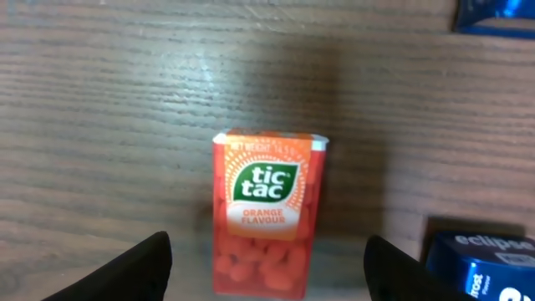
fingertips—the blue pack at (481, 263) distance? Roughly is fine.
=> 7 cm
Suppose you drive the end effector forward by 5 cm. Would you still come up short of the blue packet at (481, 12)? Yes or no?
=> no
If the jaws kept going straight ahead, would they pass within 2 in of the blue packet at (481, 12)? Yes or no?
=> no
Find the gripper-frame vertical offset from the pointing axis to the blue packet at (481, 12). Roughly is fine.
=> 8 cm up
